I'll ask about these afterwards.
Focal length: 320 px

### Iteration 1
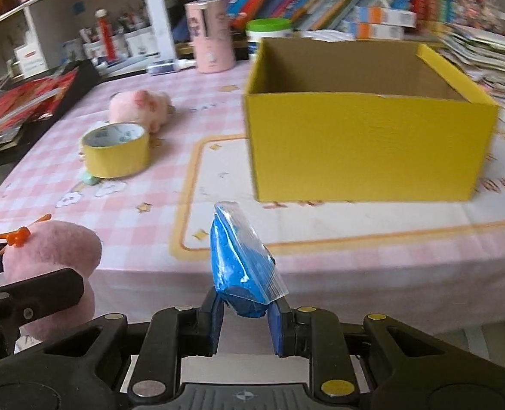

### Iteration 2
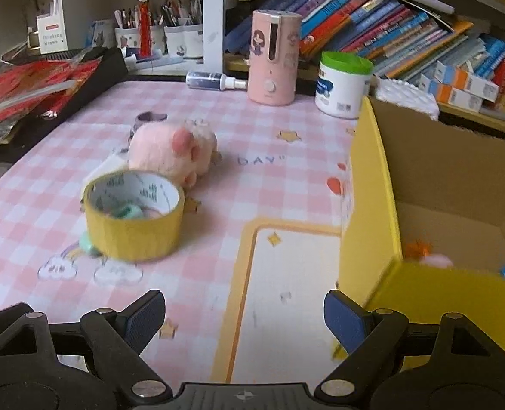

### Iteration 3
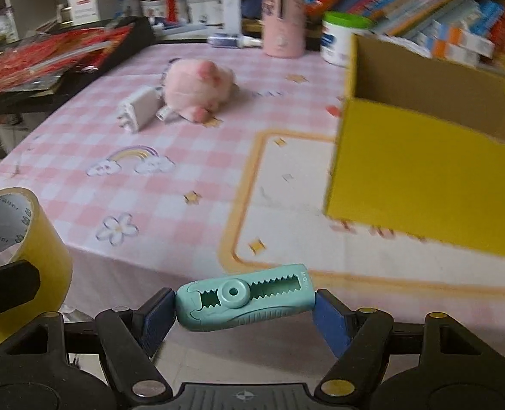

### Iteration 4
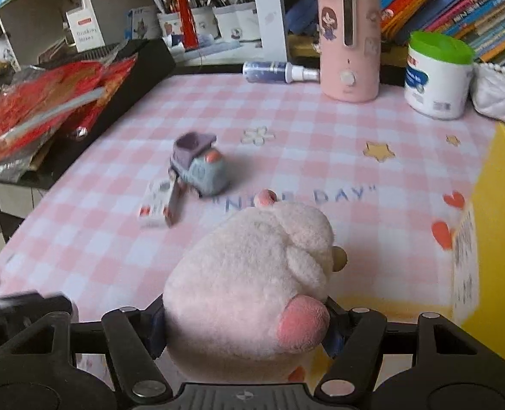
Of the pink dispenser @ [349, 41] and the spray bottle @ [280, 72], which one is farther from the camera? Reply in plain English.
Measured from the camera, the farther of the spray bottle @ [280, 72] and the pink dispenser @ [349, 41] is the spray bottle.

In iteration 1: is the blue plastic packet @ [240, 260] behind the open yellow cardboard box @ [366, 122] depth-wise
Nope.

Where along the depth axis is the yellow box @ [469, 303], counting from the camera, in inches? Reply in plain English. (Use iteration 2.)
Relative to the camera, the yellow box @ [469, 303] sits at a depth of 5.9 inches.

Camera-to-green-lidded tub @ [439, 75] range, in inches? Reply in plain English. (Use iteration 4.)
Relative to the camera, the green-lidded tub @ [439, 75] sits at a depth of 13.2 inches.

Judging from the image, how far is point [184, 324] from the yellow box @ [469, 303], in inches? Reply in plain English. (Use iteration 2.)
Measured in 3D, the distance from point [184, 324] to the yellow box @ [469, 303] is 8.0 inches.

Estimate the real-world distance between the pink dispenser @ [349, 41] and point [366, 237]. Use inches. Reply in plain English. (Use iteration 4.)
Going straight from the pink dispenser @ [349, 41] to point [366, 237] covers 10.1 inches.

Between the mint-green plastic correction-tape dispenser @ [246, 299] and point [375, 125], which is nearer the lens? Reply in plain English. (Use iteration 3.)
The nearer to the camera, of point [375, 125] and the mint-green plastic correction-tape dispenser @ [246, 299], is the mint-green plastic correction-tape dispenser @ [246, 299].

